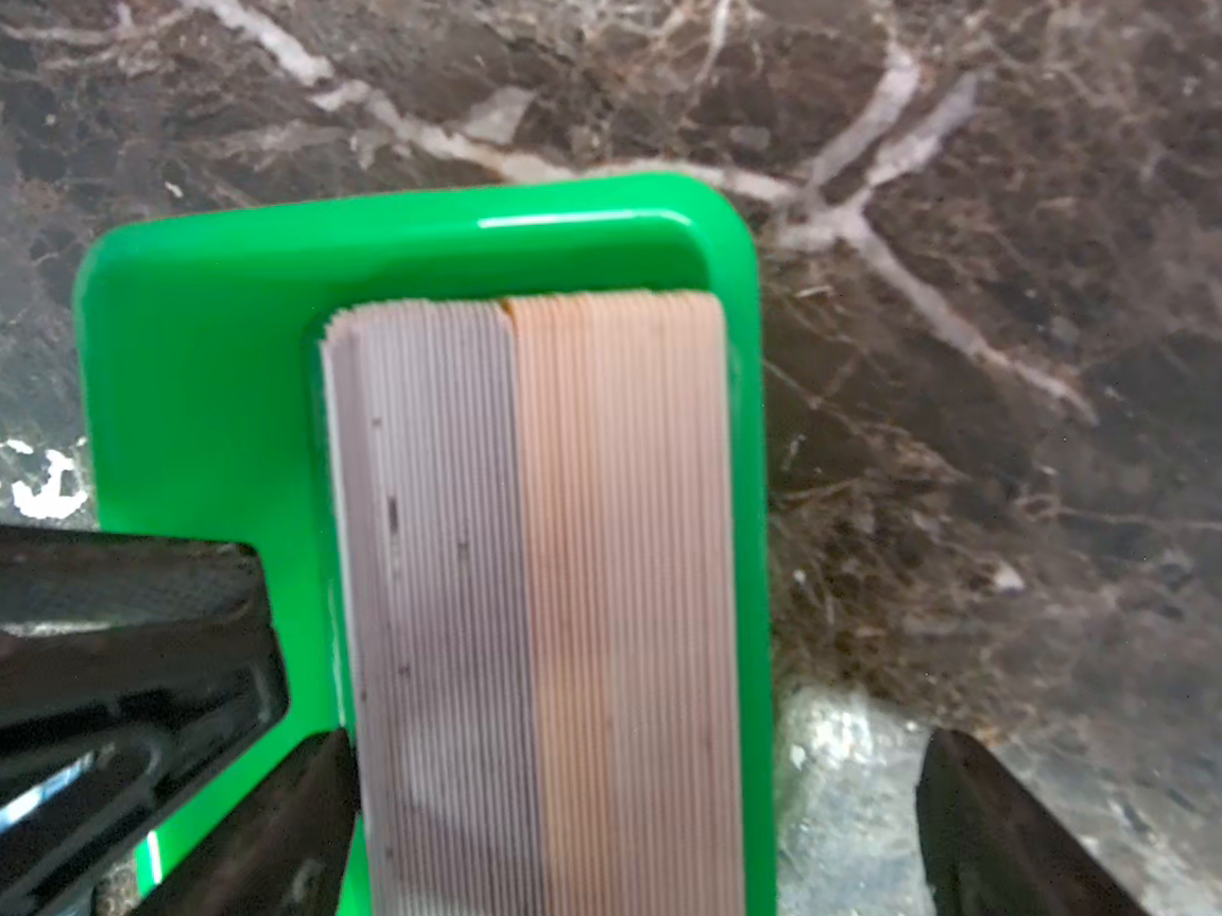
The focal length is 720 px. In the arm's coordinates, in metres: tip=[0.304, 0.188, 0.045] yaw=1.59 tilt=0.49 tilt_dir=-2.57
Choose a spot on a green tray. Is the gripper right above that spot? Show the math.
Green tray: at (205, 297)
Where the gripper would land: (625, 772)
Gap right in the picture ~ -0.064 m
Gap up in the picture ~ 0.059 m
Picture right, in the arm's axes = (cos(yaw), sin(yaw)) = (cos(1.59), sin(1.59)) = (-0.019, 1.000)
Picture up, in the arm's axes = (-sin(yaw), cos(yaw)) = (-1.000, -0.019)
Move = gap right * picture right + gap up * picture up = -0.064 * (-0.019, 1.000) + 0.059 * (-1.000, -0.019) = (-0.058, -0.065) m
Target = tip + move = (0.304, 0.188) + (-0.058, -0.065) = (0.246, 0.123) m
Length of the move = sqrt((-0.058)**2 + (-0.065)**2) = 0.087 m
Lined up (within 0.02 m)? 0.087 >= 0.02, so no
